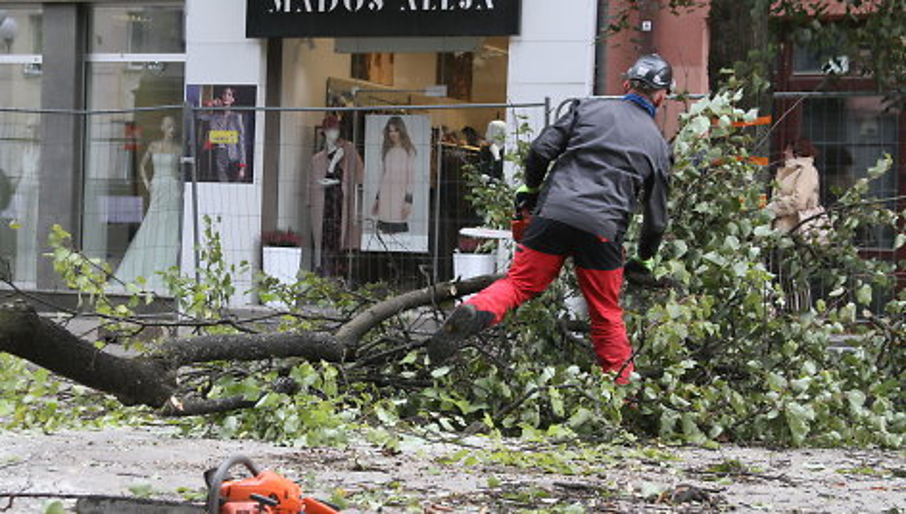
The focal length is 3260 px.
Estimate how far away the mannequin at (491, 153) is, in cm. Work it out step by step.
Opposite edges: (495, 119), (490, 179)
True span ≈ 39.2 cm
Span in pixels = √((495 − 490)² + (179 − 119)²) = 60 px
Depth = focal length × true span / span in pixels = 3260 × 39.2 / 60 = 2129.9 cm
